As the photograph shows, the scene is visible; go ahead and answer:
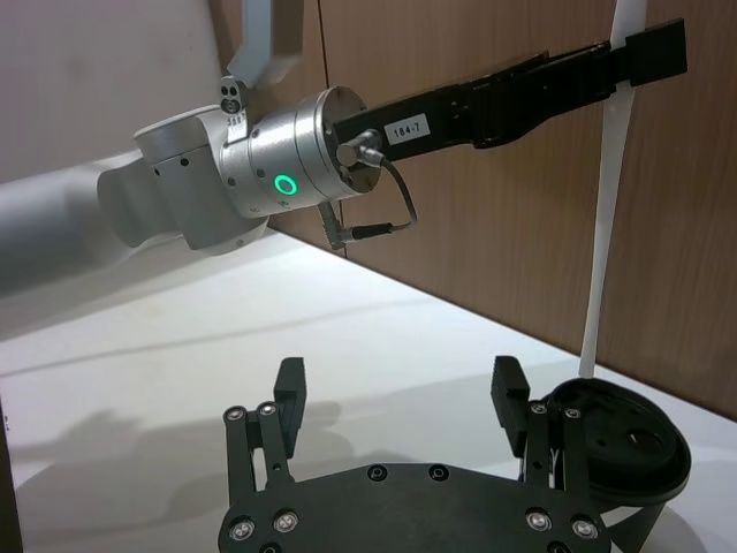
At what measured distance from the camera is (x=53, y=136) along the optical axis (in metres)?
0.742

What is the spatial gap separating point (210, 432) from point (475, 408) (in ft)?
0.863

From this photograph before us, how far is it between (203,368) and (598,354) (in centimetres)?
44.9

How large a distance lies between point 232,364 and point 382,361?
18.1cm

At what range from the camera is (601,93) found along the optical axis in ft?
0.596

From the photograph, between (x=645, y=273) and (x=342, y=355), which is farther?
(x=342, y=355)

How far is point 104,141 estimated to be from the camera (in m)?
0.789

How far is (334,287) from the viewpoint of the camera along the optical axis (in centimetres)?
68.5

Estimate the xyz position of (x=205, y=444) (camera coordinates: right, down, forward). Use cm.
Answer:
(-16.0, 16.2, 43.5)

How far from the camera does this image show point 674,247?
38.8 cm

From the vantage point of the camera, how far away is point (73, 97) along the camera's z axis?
73.9 centimetres

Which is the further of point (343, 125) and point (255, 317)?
point (255, 317)

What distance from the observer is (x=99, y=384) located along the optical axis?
1.729ft

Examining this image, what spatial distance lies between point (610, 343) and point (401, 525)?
17.35 inches

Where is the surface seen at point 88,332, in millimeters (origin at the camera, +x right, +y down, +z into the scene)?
(-396, 78, 629)

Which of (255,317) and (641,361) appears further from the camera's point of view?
(255,317)

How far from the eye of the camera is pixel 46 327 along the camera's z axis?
65.2cm

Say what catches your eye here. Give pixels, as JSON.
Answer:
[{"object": "straw", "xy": [601, 242]}]
